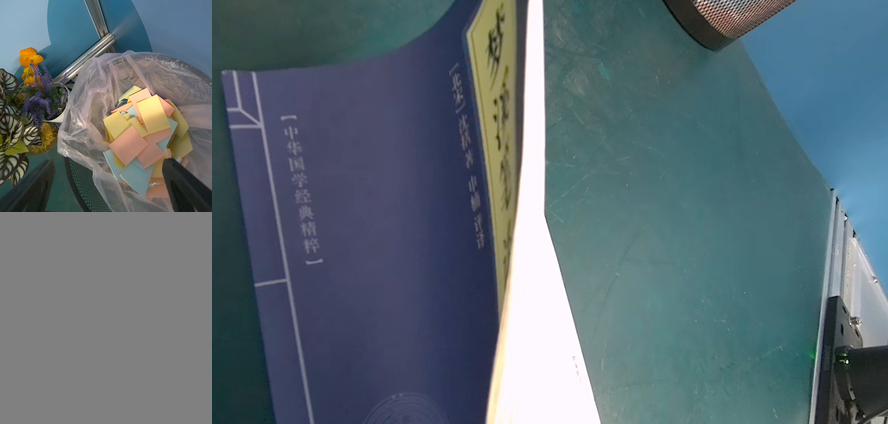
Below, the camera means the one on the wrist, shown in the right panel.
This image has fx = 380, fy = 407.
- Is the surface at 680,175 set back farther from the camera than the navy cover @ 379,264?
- yes
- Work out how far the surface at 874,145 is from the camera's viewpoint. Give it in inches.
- 20.0 inches
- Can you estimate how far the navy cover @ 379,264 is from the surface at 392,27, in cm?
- 10.3 centimeters
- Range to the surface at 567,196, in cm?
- 21.1 centimeters
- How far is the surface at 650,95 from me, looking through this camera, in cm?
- 30.4 centimeters
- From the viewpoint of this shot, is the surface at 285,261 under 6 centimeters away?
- no
